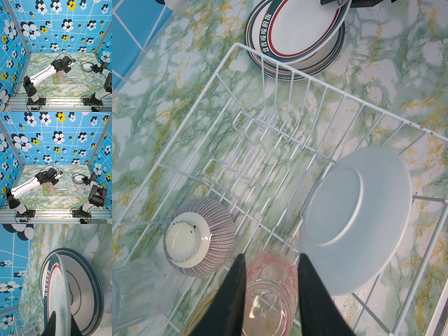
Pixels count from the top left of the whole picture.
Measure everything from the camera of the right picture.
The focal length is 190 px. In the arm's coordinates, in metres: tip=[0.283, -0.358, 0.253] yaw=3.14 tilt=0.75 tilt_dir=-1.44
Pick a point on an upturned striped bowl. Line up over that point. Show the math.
Upturned striped bowl: at (204, 229)
Spot straight below the gripper: (286, 228)
Gap right in the image: about -0.113 m
Gap up in the image: about 0.004 m
Image right, in the arm's axes = (cos(yaw), sin(yaw)) = (cos(3.14), sin(3.14)) = (-1.000, 0.002)
Image up, in the arm's axes = (-sin(yaw), cos(yaw)) = (-0.002, -1.000)
Move = gap right * image right + gap up * image up = -0.113 * (-1.000, 0.002) + 0.004 * (-0.002, -1.000) = (0.113, -0.004) m
Target = tip + move = (0.283, -0.358) + (0.113, -0.004) = (0.396, -0.362) m
Distance to move = sqrt(0.113^2 + (-0.004)^2) = 0.113 m
Already lined up (within 0.02 m)? 0.113 >= 0.02, so no
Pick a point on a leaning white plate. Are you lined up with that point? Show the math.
Leaning white plate: at (357, 218)
Spot straight below the gripper: (286, 228)
Gap right in the image: about 0.075 m
Gap up in the image: about 0.018 m
Image right, in the arm's axes = (cos(yaw), sin(yaw)) = (cos(3.14), sin(3.14)) = (-1.000, 0.002)
Image up, in the arm's axes = (-sin(yaw), cos(yaw)) = (-0.002, -1.000)
Move = gap right * image right + gap up * image up = 0.075 * (-1.000, 0.002) + 0.018 * (-0.002, -1.000) = (-0.075, -0.018) m
Target = tip + move = (0.283, -0.358) + (-0.075, -0.018) = (0.208, -0.376) m
Distance to move = sqrt((-0.075)^2 + (-0.018)^2) = 0.077 m
Lined up (within 0.02 m)? 0.077 >= 0.02, so no
